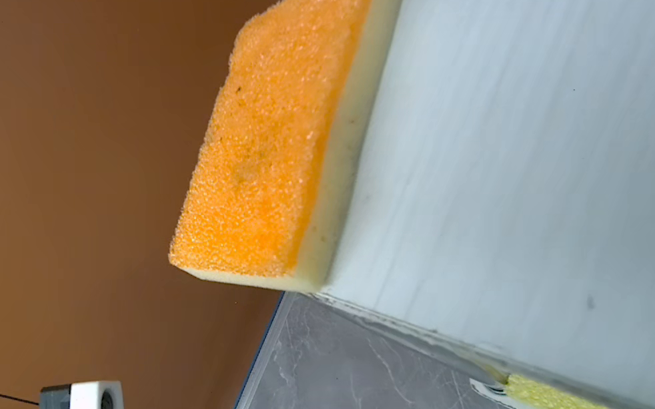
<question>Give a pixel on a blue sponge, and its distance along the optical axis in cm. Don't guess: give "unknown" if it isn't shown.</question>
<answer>unknown</answer>
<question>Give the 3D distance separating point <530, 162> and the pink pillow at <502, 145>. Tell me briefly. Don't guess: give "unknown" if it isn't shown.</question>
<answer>unknown</answer>
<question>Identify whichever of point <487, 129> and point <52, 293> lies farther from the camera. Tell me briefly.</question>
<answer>Point <52, 293> is farther.</answer>
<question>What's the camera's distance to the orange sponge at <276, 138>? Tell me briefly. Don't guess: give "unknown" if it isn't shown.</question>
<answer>That's 16.9 centimetres.</answer>
